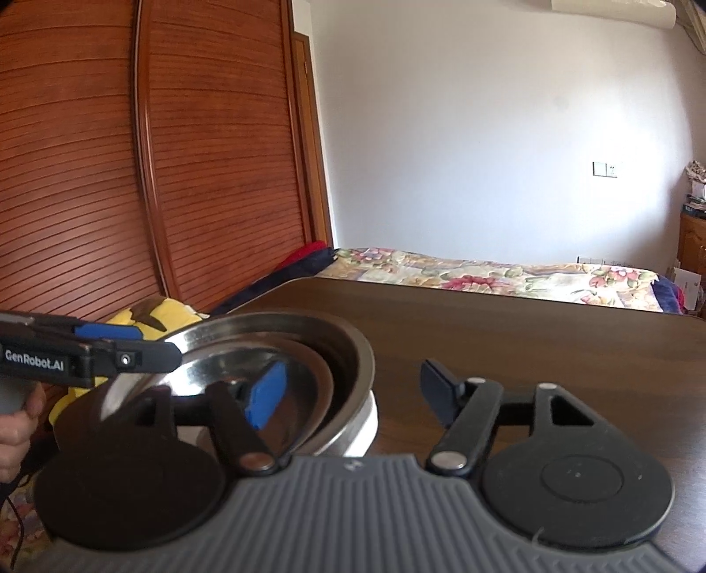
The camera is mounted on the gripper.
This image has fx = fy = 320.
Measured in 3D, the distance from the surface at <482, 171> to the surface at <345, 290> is 1737 millimetres.
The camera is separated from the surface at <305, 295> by 486 millimetres.
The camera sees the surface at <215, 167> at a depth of 955 millimetres.
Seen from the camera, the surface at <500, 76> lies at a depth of 1535 millimetres.
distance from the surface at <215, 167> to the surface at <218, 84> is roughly 311 millimetres
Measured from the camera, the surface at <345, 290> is 484 millimetres away.
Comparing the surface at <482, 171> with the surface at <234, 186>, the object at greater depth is the surface at <482, 171>.
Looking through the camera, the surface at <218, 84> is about 887 millimetres away.
